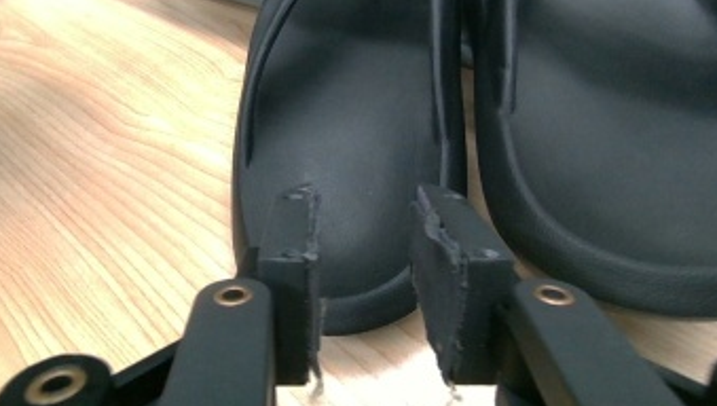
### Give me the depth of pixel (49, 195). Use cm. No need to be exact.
23 centimeters

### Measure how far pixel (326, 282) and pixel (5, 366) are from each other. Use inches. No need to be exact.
6 inches

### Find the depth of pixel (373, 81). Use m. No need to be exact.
0.20 meters

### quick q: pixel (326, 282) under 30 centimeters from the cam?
Yes

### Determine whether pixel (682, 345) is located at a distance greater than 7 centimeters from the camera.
Yes

